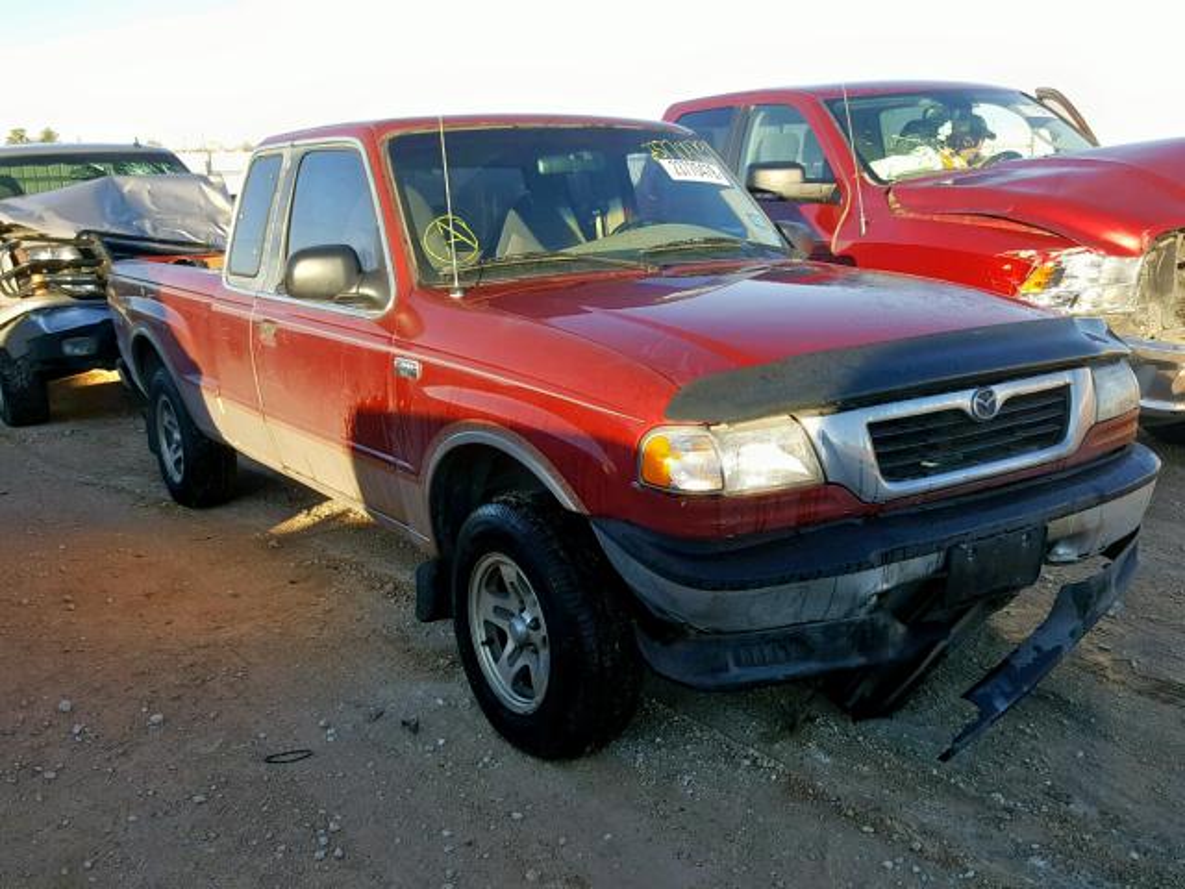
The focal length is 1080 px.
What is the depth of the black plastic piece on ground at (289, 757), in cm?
342.2
